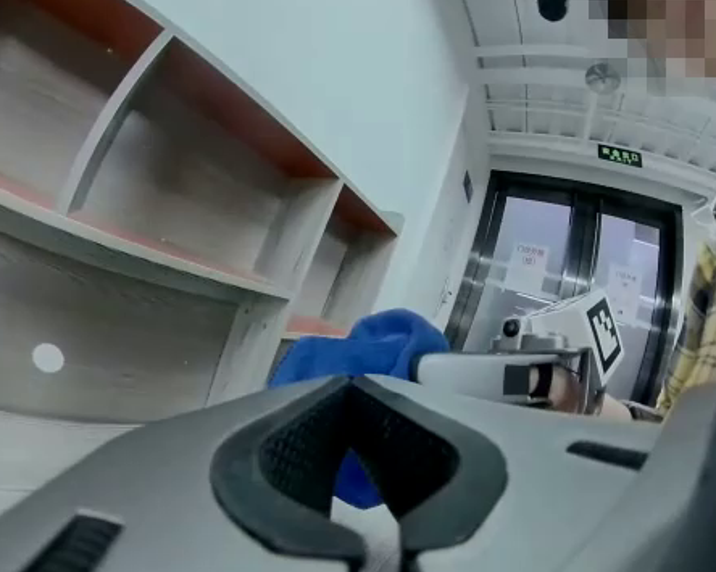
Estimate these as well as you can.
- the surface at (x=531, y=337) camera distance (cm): 18.3
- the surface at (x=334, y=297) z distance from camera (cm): 65.3
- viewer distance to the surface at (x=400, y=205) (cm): 84.3
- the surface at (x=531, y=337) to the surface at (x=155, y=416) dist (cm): 58.4
